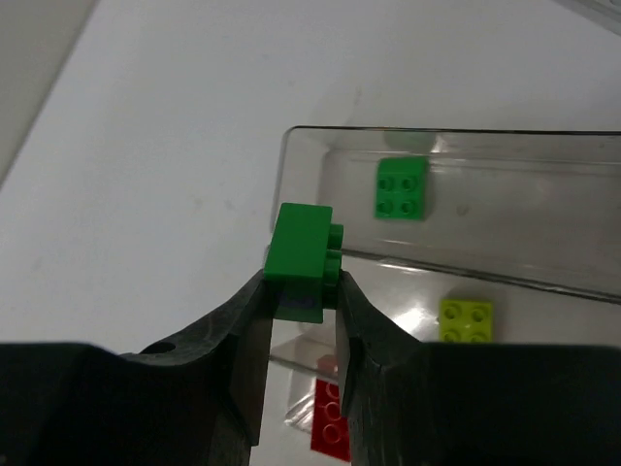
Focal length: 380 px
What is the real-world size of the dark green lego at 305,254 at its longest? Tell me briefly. Around 43mm, longest side.
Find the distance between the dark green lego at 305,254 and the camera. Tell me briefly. 129mm, roughly.
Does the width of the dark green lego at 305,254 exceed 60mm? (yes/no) no
